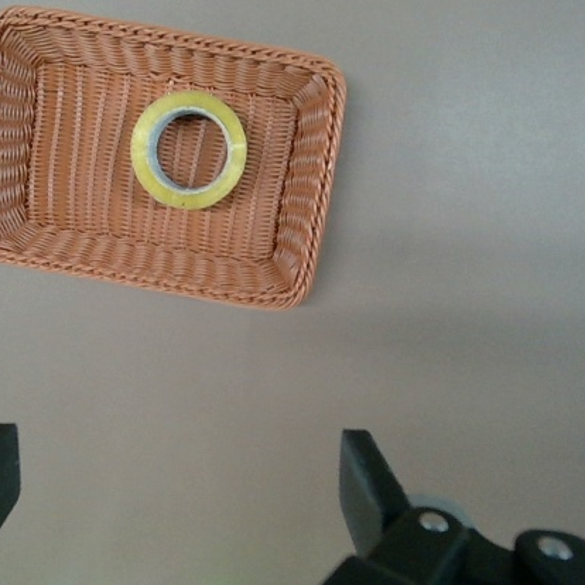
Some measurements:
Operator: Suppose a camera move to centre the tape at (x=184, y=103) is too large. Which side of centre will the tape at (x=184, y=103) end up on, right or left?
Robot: Right
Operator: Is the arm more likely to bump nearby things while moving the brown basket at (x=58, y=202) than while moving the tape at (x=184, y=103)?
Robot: Yes
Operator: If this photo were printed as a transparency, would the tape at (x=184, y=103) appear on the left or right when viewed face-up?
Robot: Left
